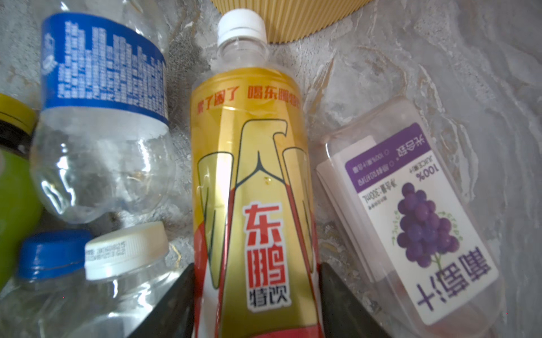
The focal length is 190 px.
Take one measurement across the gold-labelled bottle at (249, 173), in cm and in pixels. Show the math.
True size ≈ 5.4 cm
Endpoints: (192, 174), (310, 173)
Apparent size = √((310 − 192)² + (174 − 173)²) = 118 px
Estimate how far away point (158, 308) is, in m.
0.063
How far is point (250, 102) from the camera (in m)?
0.081
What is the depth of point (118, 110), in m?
0.088
